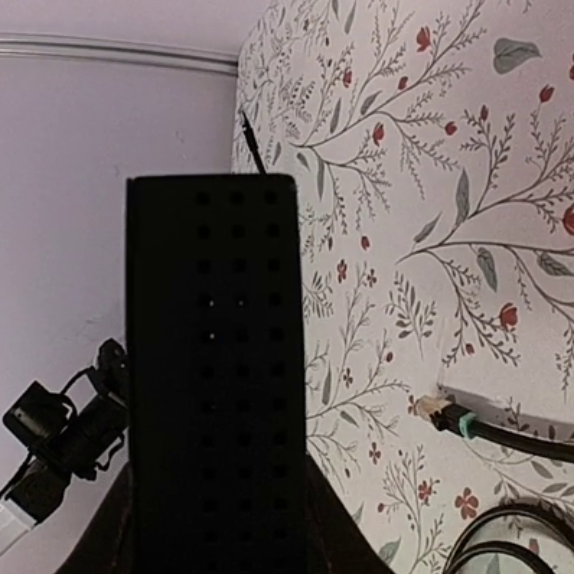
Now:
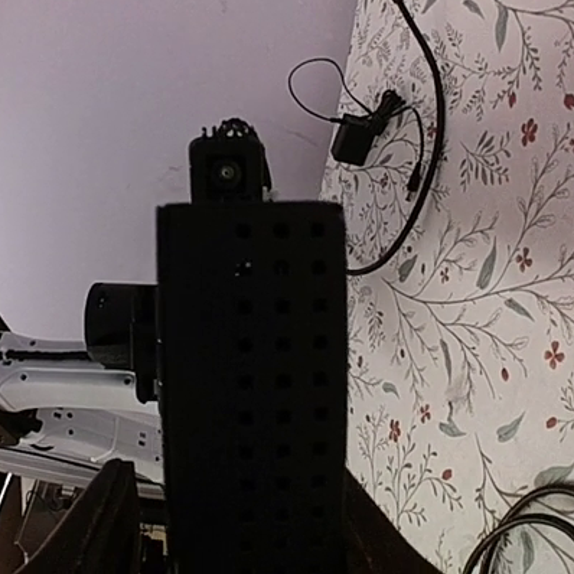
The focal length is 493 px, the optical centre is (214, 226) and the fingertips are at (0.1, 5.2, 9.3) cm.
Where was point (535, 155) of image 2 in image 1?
[347, 290]
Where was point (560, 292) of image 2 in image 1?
[371, 402]
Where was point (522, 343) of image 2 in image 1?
[354, 446]
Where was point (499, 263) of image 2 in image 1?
[333, 382]
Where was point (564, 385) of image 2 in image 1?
[384, 477]
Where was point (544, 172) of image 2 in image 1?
[353, 304]
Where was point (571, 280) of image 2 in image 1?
[377, 392]
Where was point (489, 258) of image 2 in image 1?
[327, 379]
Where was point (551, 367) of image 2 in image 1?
[374, 463]
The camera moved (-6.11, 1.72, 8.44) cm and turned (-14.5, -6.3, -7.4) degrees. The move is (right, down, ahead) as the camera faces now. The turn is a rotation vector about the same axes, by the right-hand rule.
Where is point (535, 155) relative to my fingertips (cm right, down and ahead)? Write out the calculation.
Same point in image 1: (347, 290)
Lens distortion: too large to triangulate
Depth ≈ 25.1 cm
Right of the camera ≈ 19.4 cm
Down from the camera ≈ -4.3 cm
From the fingertips = (right, down, depth) - fingertips = (19.4, -4.3, 25.1) - (0.1, 5.2, 9.3) = (19.3, -9.5, 15.8) cm
Would the fingertips close on that exact spot? no
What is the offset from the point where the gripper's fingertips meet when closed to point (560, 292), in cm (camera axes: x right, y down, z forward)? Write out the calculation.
Same point in image 1: (371, 402)
Lens distortion: too large to triangulate
Depth ≈ 21.7 cm
Right of the camera ≈ 18.5 cm
Down from the camera ≈ 3.5 cm
From the fingertips = (right, down, depth) - fingertips = (18.5, 3.5, 21.7) - (0.1, 5.2, 9.3) = (18.4, -1.7, 12.4) cm
Would the fingertips close on that exact spot? no
